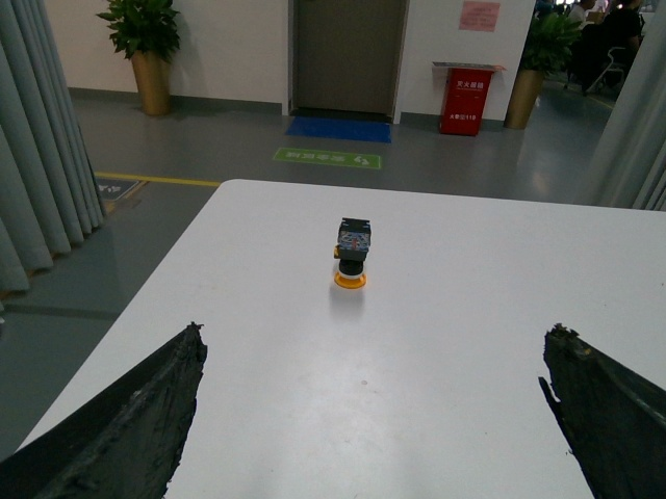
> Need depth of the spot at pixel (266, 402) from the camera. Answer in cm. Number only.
33
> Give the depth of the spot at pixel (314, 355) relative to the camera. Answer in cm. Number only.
38
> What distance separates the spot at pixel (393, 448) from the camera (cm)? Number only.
30
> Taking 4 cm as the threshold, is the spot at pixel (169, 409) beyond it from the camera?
yes
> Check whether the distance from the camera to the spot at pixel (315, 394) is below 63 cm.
yes
